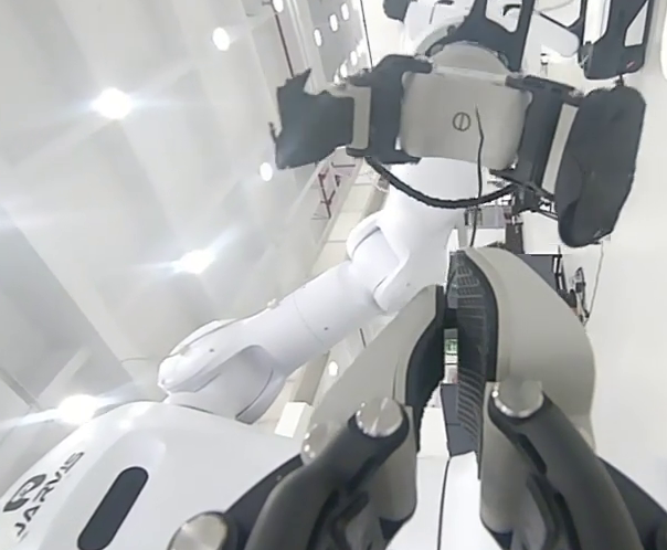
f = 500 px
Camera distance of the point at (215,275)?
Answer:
about 6.53 metres
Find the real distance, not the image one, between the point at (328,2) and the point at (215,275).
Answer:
about 3.99 metres
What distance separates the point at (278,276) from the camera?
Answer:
about 7.11 metres
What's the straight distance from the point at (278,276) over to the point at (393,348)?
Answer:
about 7.03 metres
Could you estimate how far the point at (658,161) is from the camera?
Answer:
about 2.30 metres
